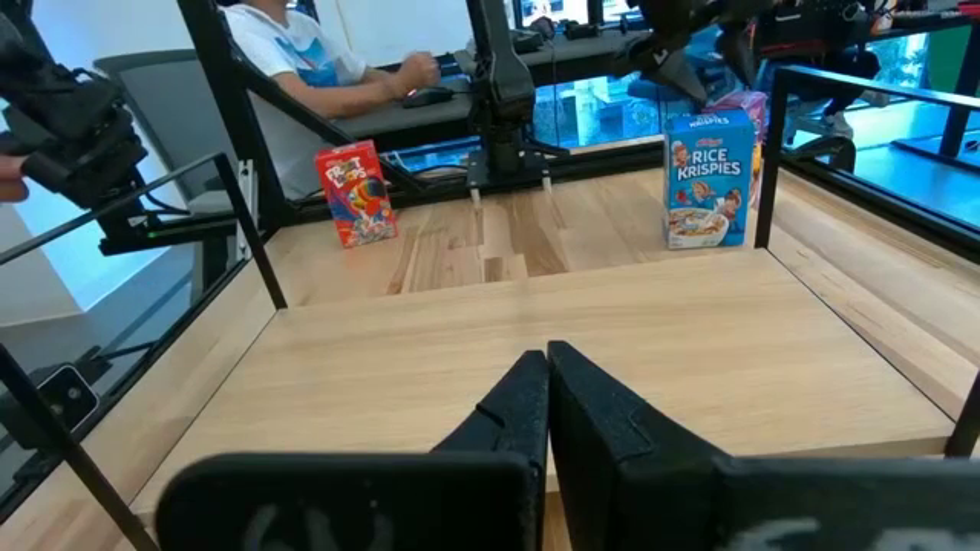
- camera-to-black frame rail at (x=798, y=77) distance (centimetres): 31.9
- camera-to-blue box at (x=709, y=140) distance (centimetres): 45.0
- Image up/down needed from the tool axis for the black frame rail at (x=798, y=77): up
- the black frame rail at (x=798, y=77) left/right from fingers (centimetres; count right as positive): 18.3
- the blue box at (x=709, y=140) L-R distance from jaws (centimetres; use signs: + is right): 18.0
- the blue box at (x=709, y=140) up/down from approach axis (gripper frame) (centimetres; count up as positive): 1.5
